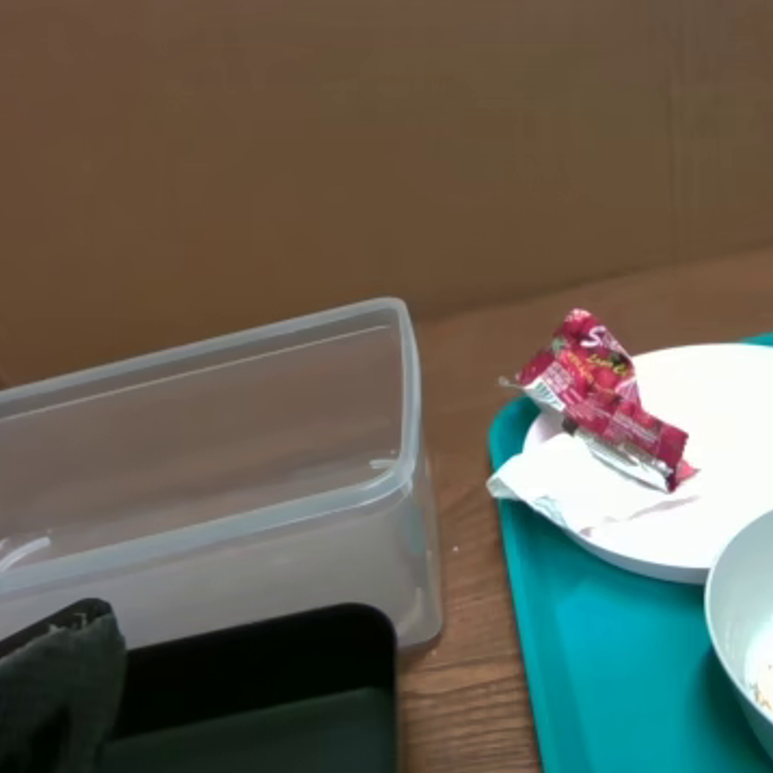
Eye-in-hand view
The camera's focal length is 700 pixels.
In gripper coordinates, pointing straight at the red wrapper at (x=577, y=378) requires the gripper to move down.
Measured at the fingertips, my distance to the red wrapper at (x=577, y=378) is 300 millimetres.
